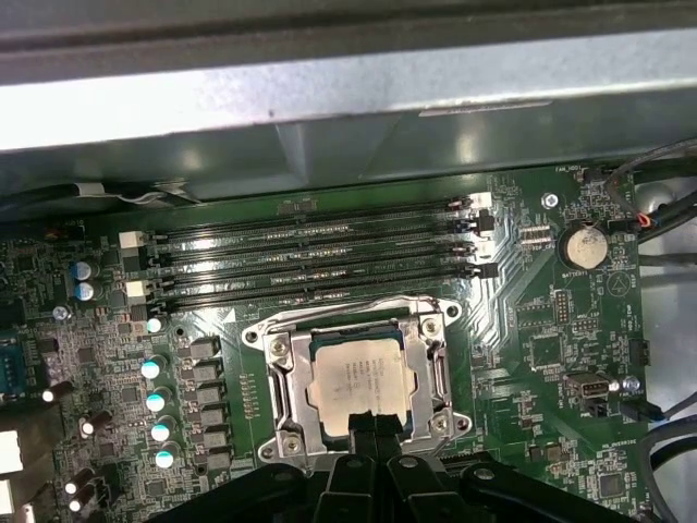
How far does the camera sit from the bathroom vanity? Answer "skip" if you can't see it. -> skip
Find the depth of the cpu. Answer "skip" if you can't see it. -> 19.6 cm
